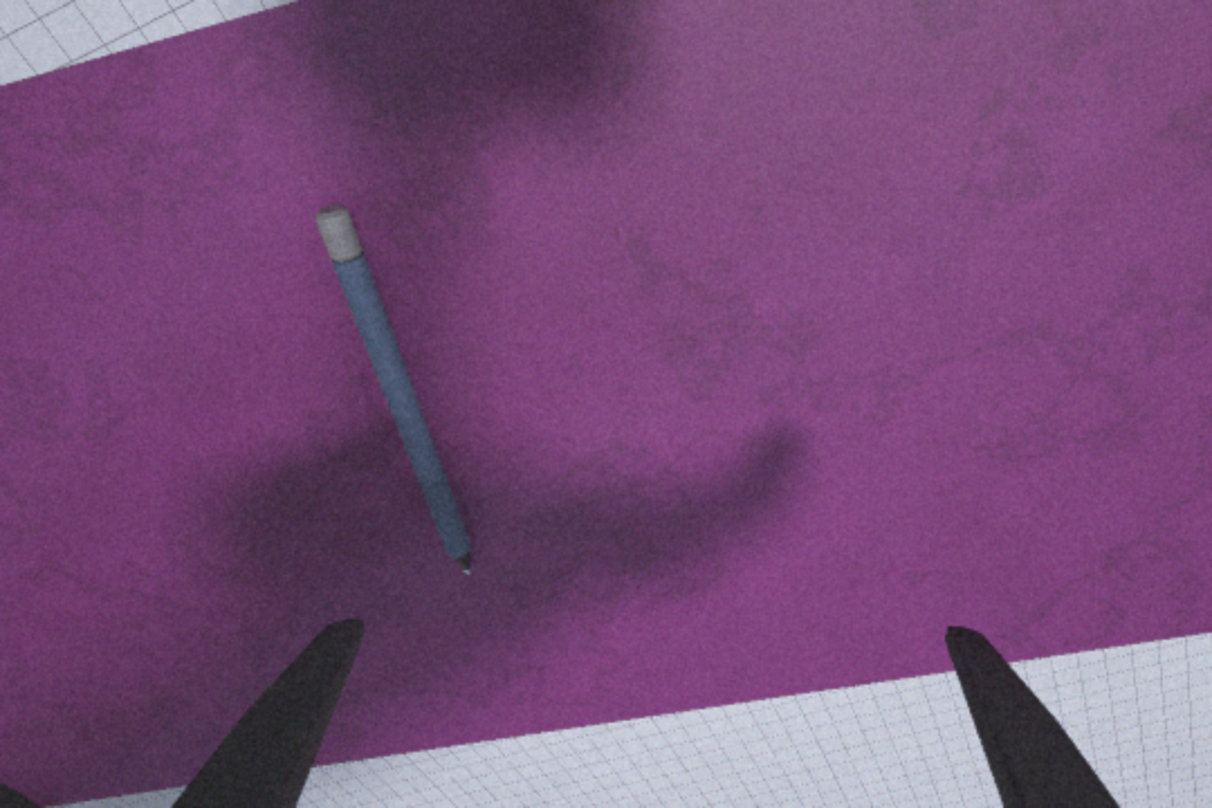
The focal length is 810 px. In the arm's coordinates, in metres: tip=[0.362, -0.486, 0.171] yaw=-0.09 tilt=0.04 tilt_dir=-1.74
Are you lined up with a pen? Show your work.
Pen: at (393, 375)
Where the gripper would land: (662, 347)
Offset right in the picture ≈ -0.066 m
Offset up in the picture ≈ -0.006 m
Picture right, in the arm's axes = (cos(yaw), sin(yaw)) = (cos(-0.09), sin(-0.09)) = (0.996, -0.090)
Picture up, in the arm's axes = (-sin(yaw), cos(yaw)) = (0.090, 0.996)
Move = offset right · picture right + offset up · picture up = -0.066 · (0.996, -0.090) + (-0.006) · (0.090, 0.996) = (-0.066, 0.000) m
Goal = tip + move = (0.362, -0.486) + (-0.066, 0.000) = (0.296, -0.486) m
Length of the move = √((-0.066)² + 0.000²) = 0.066 m
Lined up (within 0.02 m)? 0.066 ≥ 0.02, so no
